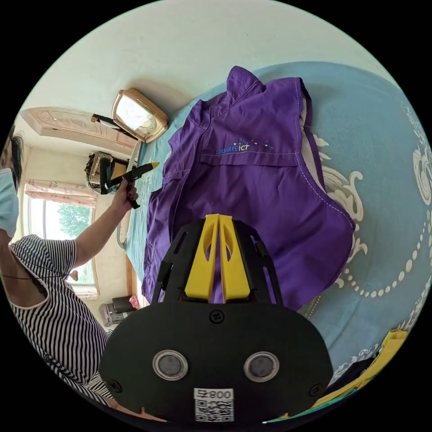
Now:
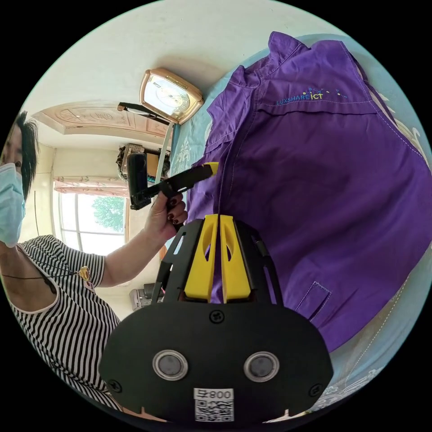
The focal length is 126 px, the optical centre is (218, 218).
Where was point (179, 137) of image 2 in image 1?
[145, 155]
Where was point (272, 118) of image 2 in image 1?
[212, 168]
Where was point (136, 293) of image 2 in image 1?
[106, 308]
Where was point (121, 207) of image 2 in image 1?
[86, 214]
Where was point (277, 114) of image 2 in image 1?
[215, 165]
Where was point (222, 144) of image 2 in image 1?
[173, 179]
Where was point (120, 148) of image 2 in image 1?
[90, 156]
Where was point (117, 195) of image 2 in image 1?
[83, 204]
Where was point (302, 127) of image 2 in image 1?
[228, 181]
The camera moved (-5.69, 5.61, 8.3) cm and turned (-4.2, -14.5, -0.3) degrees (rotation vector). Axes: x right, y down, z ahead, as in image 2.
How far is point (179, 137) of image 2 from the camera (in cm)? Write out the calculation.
Match in image 1: (145, 155)
Lens distortion: too large to triangulate
Depth by eye ~ 78.2 cm
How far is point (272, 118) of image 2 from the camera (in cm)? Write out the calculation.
Match in image 1: (212, 168)
Lens distortion: too large to triangulate
Depth by eye ~ 18.3 cm
